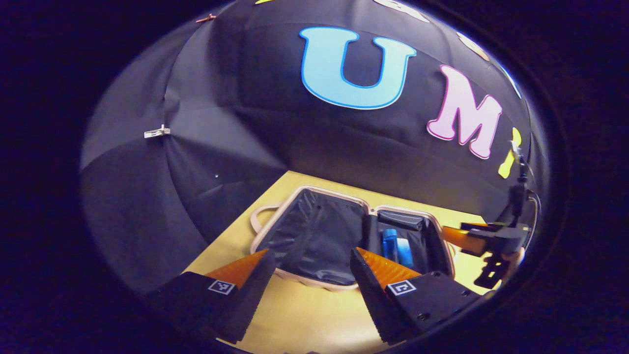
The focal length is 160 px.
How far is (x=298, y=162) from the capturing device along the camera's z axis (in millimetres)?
612

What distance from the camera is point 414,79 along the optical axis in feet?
0.96

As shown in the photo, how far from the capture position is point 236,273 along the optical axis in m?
0.09

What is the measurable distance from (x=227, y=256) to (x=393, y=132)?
23.69 inches

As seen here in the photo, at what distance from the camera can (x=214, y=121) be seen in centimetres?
44.7

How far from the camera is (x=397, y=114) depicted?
1.243ft

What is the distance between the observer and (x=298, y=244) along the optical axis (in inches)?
12.46

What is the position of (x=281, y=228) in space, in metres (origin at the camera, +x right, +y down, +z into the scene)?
(-0.075, 0.130, 0.345)

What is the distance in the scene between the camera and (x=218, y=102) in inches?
16.65

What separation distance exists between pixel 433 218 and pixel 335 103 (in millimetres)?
508

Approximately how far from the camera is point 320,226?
14.79 inches

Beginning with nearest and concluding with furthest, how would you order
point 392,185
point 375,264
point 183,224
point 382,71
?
point 375,264, point 382,71, point 183,224, point 392,185

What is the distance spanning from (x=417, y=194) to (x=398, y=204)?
0.10 meters

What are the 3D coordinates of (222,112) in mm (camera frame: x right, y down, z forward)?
(-334, -278, 453)

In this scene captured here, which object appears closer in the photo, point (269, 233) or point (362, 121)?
point (269, 233)

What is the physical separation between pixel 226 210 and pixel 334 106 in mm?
553

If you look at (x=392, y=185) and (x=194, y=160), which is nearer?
(x=194, y=160)

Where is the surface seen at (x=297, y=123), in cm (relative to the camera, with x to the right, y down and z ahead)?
(-5.4, -20.8, 48.2)

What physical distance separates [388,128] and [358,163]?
0.592ft

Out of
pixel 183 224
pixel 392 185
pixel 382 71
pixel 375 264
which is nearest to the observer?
pixel 375 264

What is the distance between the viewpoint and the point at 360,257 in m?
0.13

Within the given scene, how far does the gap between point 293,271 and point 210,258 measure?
21.3cm

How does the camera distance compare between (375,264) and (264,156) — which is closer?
(375,264)
